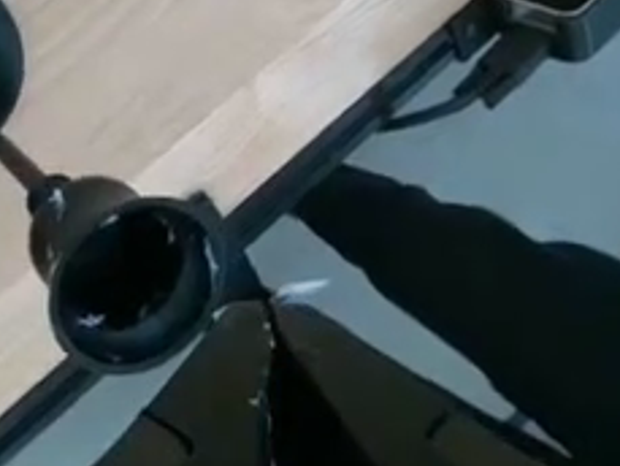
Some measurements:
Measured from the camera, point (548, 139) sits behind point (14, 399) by 64.7 inches.
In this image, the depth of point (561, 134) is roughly 79.0 inches.
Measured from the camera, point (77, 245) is 5.5 inches away.
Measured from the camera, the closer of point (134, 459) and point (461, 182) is point (134, 459).
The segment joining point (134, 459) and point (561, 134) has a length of 80.0 inches.
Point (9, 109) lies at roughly 11.4 inches from the camera.
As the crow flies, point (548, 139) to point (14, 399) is 70.1 inches.
